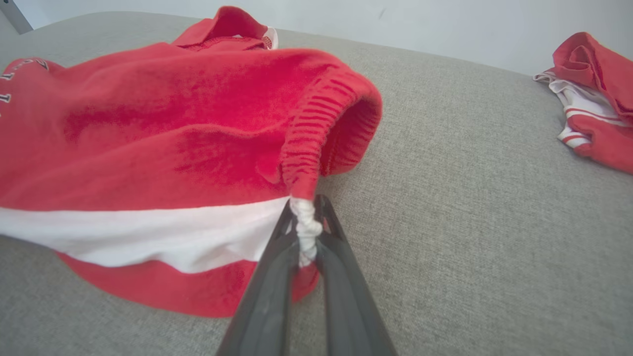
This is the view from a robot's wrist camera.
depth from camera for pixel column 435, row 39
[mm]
Close to 426 mm.
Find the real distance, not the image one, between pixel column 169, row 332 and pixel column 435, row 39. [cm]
They're about 54.0 cm apart.
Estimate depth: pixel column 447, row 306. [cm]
Depth: 10.4 cm.
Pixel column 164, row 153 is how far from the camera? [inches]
Roughly 4.3 in from the viewpoint.
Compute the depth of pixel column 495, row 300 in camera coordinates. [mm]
The camera is 106 mm from pixel column 495, row 300.
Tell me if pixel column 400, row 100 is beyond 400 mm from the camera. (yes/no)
No
